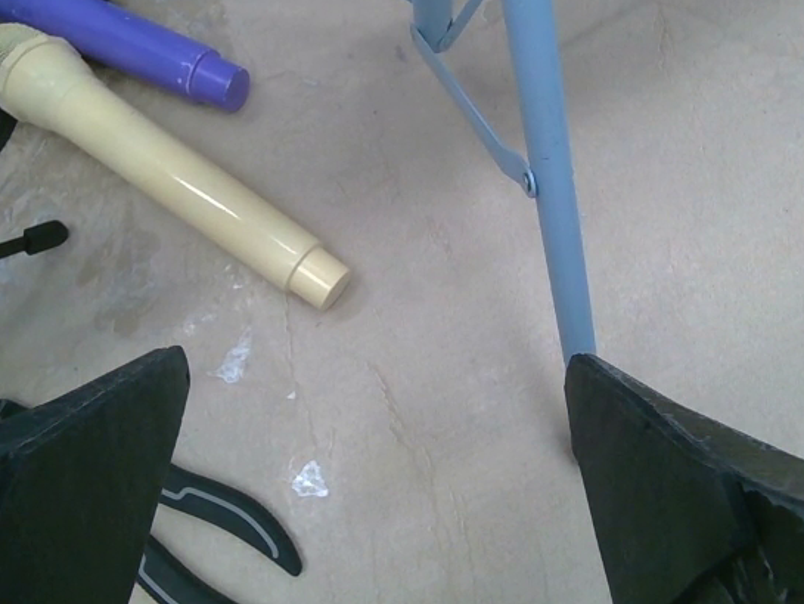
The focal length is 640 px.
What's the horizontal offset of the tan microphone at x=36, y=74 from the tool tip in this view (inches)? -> 7.3 inches left
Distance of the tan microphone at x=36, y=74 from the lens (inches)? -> 12.9 inches
